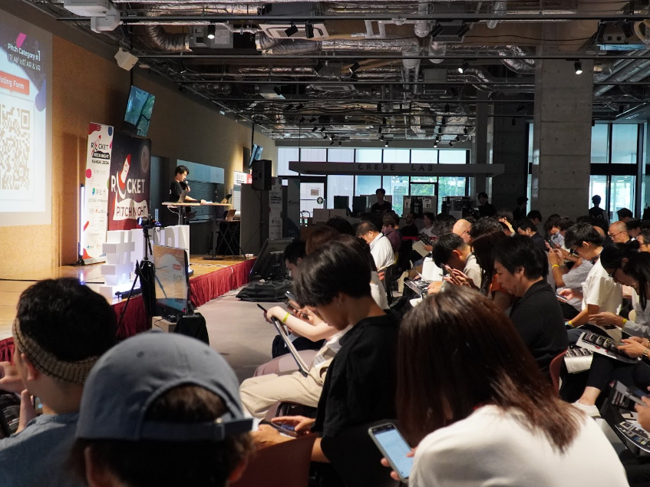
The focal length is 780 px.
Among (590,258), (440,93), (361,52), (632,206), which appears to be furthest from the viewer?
(632,206)

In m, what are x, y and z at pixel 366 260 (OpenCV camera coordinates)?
(0.15, 0.06, 2.91)

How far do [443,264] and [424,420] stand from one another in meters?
4.71

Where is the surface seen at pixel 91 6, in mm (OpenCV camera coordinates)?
(-2442, -2482, 8245)

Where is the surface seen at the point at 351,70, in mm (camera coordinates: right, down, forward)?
(496, -3186, 14482)

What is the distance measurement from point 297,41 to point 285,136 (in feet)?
55.5

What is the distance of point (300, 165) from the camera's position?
16870 mm

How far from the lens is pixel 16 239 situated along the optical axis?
10101mm

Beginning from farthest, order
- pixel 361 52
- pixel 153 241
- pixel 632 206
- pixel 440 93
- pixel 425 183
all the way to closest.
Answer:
pixel 425 183, pixel 632 206, pixel 440 93, pixel 361 52, pixel 153 241

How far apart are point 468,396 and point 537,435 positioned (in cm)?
15

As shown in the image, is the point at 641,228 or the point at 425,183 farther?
the point at 425,183

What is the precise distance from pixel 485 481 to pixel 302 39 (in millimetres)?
11592

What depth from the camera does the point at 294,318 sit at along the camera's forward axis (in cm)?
414

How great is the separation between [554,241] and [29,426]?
901cm

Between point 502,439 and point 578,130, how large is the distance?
12714mm

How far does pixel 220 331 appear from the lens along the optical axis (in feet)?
27.5

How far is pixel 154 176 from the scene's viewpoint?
15.7m

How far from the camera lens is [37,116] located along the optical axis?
1052 centimetres

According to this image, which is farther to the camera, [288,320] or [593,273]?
[593,273]

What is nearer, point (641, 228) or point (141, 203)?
point (641, 228)

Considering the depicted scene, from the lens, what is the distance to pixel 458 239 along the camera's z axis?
20.4ft

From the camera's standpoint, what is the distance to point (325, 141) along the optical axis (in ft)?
97.6

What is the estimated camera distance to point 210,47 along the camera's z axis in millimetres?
12106
